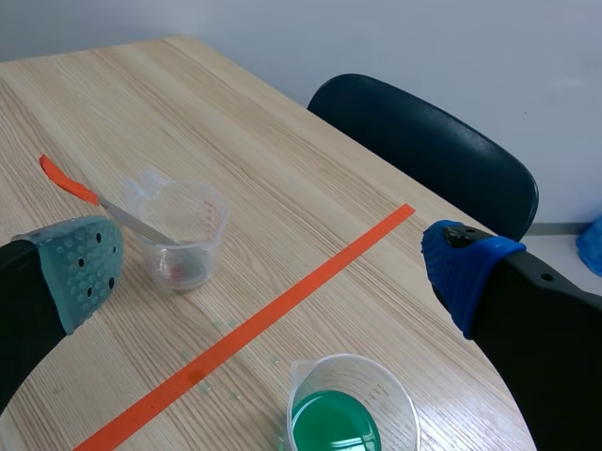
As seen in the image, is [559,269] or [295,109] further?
[559,269]

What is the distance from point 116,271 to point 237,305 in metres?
0.289

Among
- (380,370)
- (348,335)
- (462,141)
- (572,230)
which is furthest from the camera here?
(572,230)

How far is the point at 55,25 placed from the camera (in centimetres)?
75.1

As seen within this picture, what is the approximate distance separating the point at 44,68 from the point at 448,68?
36.61 inches

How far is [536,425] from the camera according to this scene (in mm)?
75

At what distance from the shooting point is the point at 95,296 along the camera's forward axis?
3.95 inches

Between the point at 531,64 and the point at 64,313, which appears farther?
the point at 531,64

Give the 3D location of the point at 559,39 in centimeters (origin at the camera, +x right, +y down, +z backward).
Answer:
(69.2, -50.4, -99.3)

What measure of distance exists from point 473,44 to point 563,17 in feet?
0.801

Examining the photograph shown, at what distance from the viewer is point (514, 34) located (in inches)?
37.76

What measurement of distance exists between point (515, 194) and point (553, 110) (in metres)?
0.850

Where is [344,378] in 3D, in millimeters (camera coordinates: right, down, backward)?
(31, 124, -293)

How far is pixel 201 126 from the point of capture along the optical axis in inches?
23.57

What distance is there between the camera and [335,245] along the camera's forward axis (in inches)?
18.61

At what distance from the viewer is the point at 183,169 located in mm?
520

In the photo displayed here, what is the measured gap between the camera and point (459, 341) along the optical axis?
405mm

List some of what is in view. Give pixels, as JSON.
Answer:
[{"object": "clear measuring cup", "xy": [183, 236]}, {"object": "red-handled spoon", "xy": [66, 179]}]
